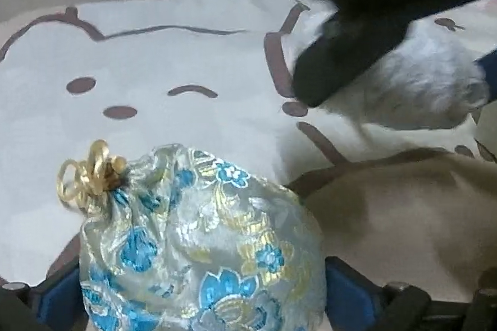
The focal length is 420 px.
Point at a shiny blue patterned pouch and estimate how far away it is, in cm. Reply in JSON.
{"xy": [203, 278], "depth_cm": 10.9}
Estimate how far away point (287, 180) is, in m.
0.183
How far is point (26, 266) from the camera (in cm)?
15.2
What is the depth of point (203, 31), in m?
0.321
